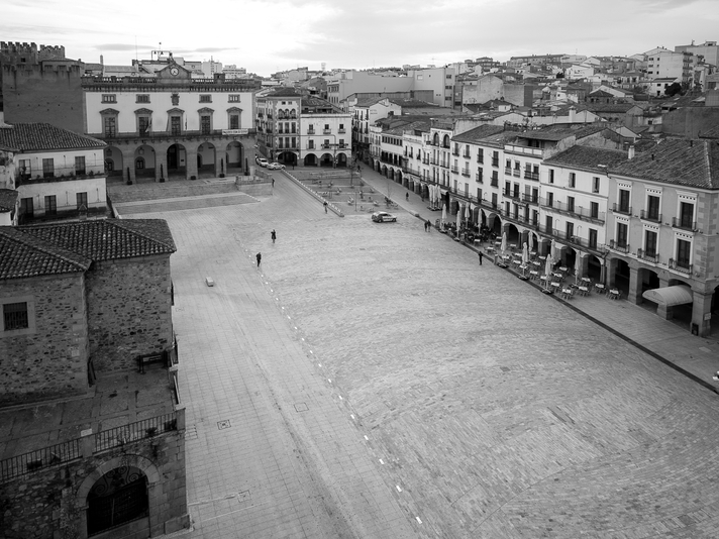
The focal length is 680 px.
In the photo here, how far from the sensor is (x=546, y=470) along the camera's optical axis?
21.5m

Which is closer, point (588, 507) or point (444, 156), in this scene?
point (588, 507)

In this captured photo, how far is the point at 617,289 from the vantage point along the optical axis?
41.9 metres

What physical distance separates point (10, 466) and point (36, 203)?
28.8 metres

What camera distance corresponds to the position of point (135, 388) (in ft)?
68.0

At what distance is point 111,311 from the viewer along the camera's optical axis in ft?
70.4

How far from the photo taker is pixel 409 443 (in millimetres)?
22996

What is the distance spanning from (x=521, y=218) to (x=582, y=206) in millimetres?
7854

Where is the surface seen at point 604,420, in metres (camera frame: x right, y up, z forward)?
(8.91, -5.49, 24.90)

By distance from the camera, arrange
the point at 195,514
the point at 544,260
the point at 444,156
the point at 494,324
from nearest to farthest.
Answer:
1. the point at 195,514
2. the point at 494,324
3. the point at 544,260
4. the point at 444,156

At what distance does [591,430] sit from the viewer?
24122 mm

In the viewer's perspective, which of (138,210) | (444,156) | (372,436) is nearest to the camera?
(372,436)

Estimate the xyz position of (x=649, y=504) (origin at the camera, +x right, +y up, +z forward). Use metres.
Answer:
(8.54, -6.91, 20.12)

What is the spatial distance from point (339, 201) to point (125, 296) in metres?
46.3

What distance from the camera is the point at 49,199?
42043 mm

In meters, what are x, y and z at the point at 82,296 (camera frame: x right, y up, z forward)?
(-8.13, -0.78, 20.10)

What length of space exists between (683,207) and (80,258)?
30206 mm

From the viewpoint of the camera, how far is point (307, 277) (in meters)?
42.7

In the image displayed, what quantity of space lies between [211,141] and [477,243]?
30.4m

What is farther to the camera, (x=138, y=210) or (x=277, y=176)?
(x=277, y=176)

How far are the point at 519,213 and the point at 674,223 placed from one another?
17084mm

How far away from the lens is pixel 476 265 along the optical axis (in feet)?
156
